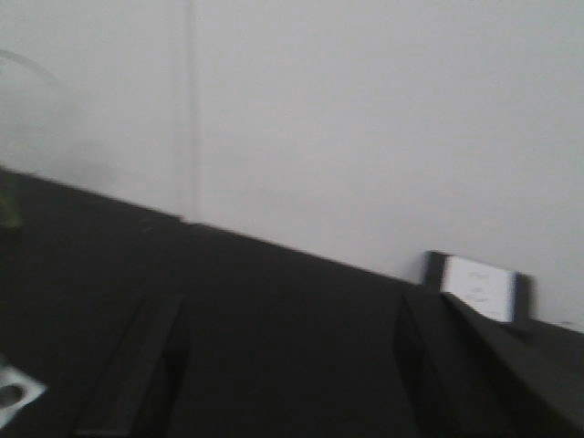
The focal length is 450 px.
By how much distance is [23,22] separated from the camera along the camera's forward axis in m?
0.876

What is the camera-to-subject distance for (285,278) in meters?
0.706

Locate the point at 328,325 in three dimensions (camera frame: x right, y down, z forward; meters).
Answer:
(0.050, 0.160, 0.609)

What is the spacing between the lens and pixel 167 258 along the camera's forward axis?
722mm

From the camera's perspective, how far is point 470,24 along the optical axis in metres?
0.604

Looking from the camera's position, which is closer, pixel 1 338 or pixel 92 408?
pixel 92 408

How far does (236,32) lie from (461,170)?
411 millimetres

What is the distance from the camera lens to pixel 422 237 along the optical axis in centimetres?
71.5

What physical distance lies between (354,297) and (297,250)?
6.45 inches

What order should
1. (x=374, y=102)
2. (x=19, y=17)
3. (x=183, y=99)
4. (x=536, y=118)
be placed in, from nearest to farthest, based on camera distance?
(x=536, y=118) → (x=374, y=102) → (x=183, y=99) → (x=19, y=17)

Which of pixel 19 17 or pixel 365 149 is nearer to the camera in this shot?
pixel 365 149

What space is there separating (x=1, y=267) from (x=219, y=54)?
46.0 centimetres

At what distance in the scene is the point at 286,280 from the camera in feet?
2.309

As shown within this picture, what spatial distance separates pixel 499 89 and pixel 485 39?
69 mm

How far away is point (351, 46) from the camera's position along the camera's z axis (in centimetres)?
66.8

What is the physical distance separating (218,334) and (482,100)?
47.1cm

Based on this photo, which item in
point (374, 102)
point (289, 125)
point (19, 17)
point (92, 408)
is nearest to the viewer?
point (92, 408)

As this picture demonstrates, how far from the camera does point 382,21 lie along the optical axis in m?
0.643

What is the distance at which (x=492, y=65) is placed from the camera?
1.994ft

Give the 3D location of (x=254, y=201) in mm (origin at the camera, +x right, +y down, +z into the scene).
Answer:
(-68, -10, 813)

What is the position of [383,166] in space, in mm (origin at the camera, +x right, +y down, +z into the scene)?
(143, -63, 704)

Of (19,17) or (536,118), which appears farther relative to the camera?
(19,17)

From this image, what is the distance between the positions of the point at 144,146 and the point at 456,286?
60.6 cm
